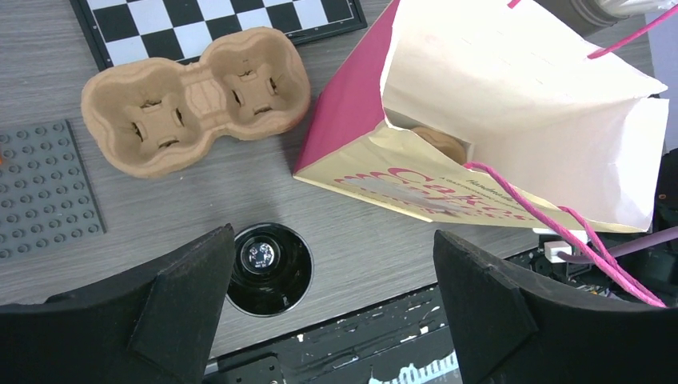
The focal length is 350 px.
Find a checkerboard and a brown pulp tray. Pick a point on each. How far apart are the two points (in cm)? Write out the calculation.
Checkerboard: pixel (137, 30), depth ~ 37.3 cm
Brown pulp tray: pixel (161, 106), depth ~ 36.8 cm
Offset in the image plane ~ 9.0 cm
Depth offset = 37.3 - 36.8 = 0.5 cm
Total distance = sqrt(offset in the image plane**2 + depth offset**2) = sqrt(9.0**2 + 0.5**2) = 9.0 cm
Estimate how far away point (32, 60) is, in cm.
36.2
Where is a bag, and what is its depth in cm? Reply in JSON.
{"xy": [484, 90], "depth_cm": 32.9}
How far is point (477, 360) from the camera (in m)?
0.103
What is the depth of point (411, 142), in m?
0.184
